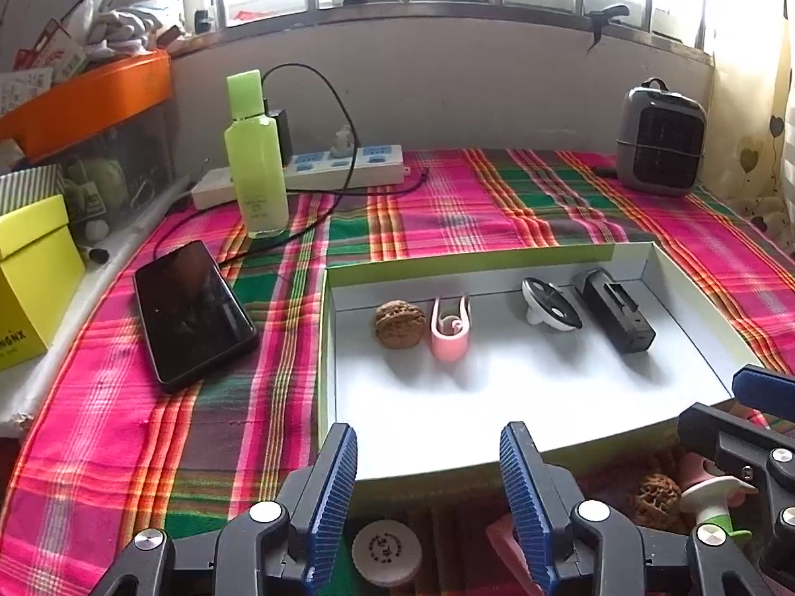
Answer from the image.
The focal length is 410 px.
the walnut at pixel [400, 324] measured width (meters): 0.029
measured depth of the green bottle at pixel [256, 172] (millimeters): 314
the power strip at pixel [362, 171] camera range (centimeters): 41.9
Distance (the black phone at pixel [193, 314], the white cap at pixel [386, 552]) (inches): 8.4
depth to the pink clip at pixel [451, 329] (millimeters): 241
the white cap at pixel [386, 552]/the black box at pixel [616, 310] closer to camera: white cap
